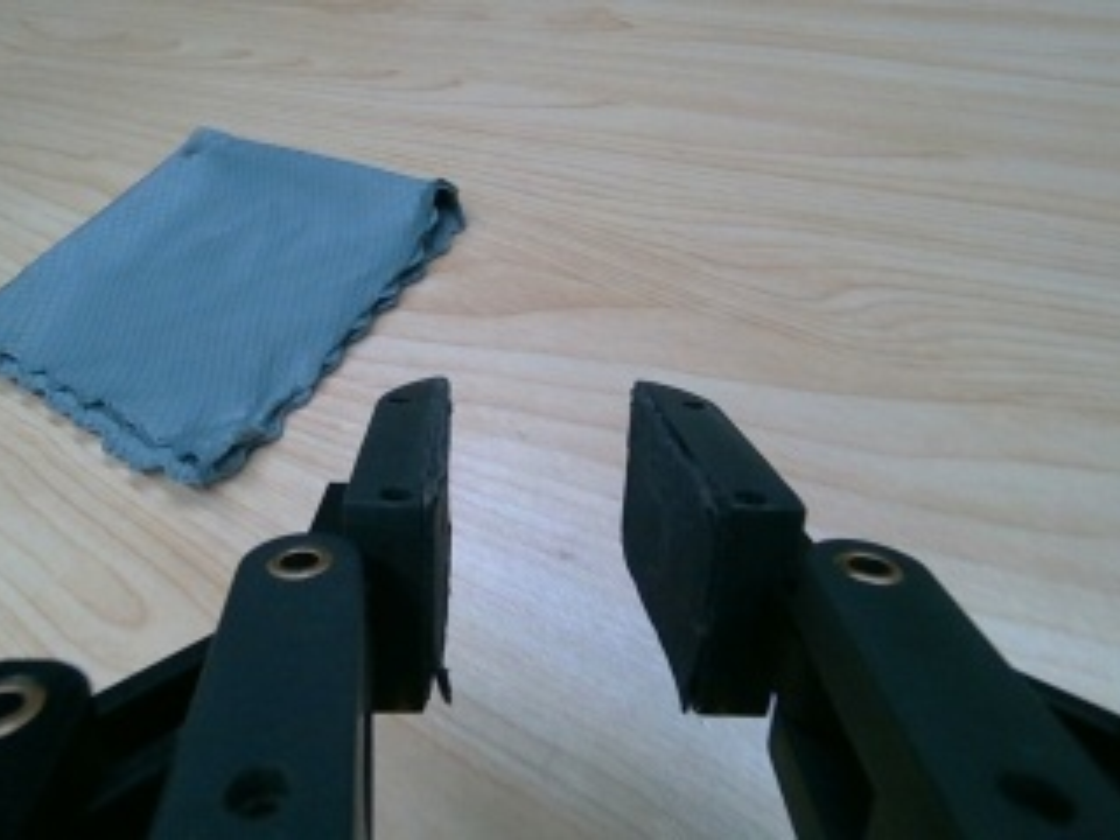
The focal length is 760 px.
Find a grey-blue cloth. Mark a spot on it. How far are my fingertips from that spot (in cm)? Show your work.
Where the fingertips would meet: at (538, 464), depth ≈ 11.2 cm
Grey-blue cloth: at (183, 316), depth ≈ 22.9 cm
Forward = object depth − fingertip depth = 22.9 − 11.2 = 11.7 cm
Right of the fingertips ≈ -9.7 cm
Down from the fingertips ≈ -3.7 cm
Total distance = √(forward² + right² + down²) = √(11.7² + (-9.7)² + (-3.7)²) = 15.6 cm
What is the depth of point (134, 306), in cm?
23.7
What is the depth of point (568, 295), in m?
0.210
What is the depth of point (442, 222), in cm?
23.9
